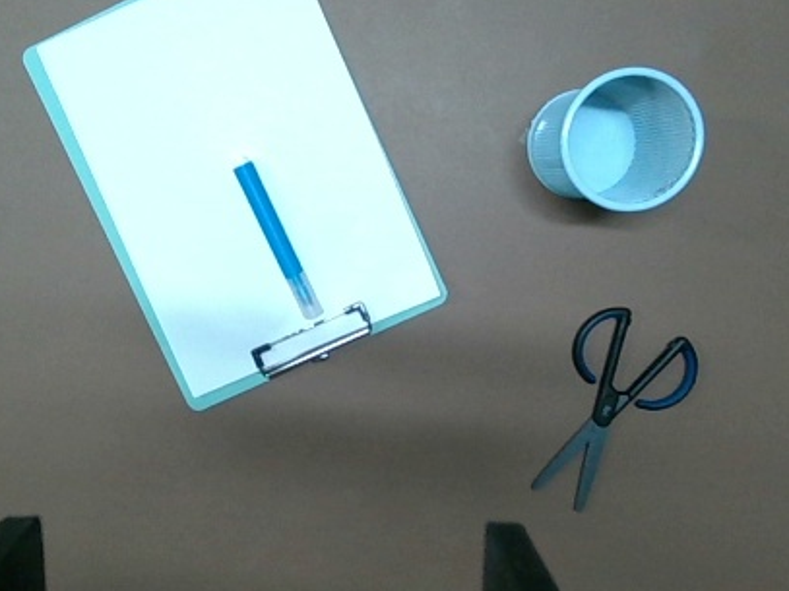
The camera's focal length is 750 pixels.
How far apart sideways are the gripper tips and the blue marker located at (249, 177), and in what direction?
Close to 3.9 centimeters left.
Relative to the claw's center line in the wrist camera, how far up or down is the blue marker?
It's 8.1 centimeters up.
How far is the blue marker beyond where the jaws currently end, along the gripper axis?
About 41.4 centimeters along the axis.
